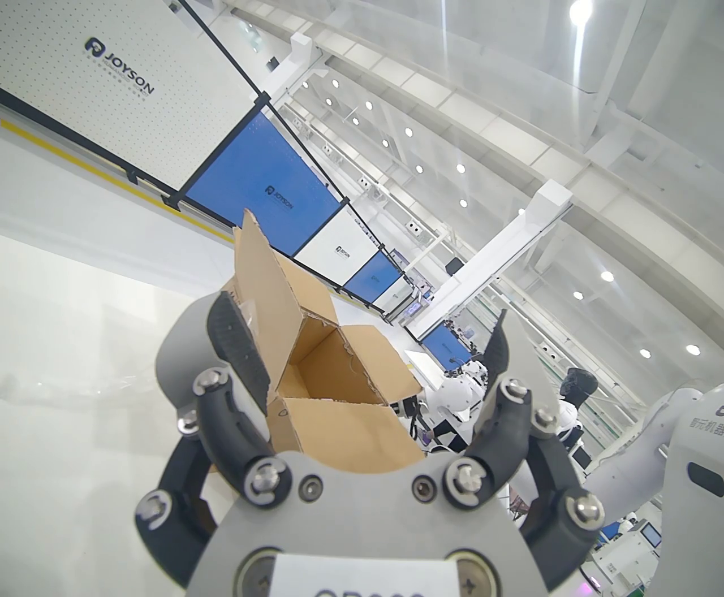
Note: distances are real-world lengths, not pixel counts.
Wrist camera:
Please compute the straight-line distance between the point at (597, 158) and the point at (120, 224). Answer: Somewhere around 987 centimetres.
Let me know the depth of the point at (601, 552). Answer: Its depth is about 414 centimetres.
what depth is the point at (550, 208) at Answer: Its depth is about 703 centimetres.
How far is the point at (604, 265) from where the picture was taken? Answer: The depth is 750 centimetres.
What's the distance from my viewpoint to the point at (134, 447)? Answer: The depth is 29 centimetres.
